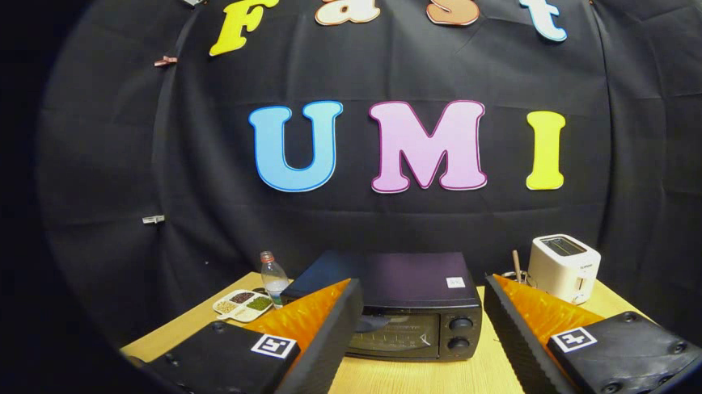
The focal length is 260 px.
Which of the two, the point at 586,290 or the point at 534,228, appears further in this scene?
the point at 534,228

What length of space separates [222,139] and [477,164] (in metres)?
0.902

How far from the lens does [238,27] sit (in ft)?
2.599

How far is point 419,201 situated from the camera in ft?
2.532

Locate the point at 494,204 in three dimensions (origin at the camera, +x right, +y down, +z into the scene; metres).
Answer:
(0.441, 0.038, 0.726)

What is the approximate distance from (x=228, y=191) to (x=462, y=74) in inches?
36.91

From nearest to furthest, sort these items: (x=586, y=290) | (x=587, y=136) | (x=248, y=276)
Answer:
(x=586, y=290) → (x=587, y=136) → (x=248, y=276)

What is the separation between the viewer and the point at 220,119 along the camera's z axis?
86.8 centimetres

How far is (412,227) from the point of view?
0.790 meters

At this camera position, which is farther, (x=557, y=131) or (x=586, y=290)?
(x=557, y=131)

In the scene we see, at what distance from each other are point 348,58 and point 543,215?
892 millimetres

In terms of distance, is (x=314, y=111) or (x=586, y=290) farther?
(x=314, y=111)

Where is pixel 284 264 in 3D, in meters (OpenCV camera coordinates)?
(-0.260, 0.288, 0.922)

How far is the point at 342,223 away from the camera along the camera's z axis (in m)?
0.837

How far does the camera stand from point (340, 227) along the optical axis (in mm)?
842

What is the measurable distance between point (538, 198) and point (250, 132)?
39.98 inches

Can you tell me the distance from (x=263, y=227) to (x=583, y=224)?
117.5cm

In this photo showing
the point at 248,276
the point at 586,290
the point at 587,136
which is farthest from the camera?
the point at 248,276

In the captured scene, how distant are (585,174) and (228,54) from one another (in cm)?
148.4

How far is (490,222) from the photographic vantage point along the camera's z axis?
0.739 meters

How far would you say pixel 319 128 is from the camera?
2.601ft

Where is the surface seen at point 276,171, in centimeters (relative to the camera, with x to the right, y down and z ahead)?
(-25.6, -8.9, 85.2)

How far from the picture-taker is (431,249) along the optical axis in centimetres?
79.3
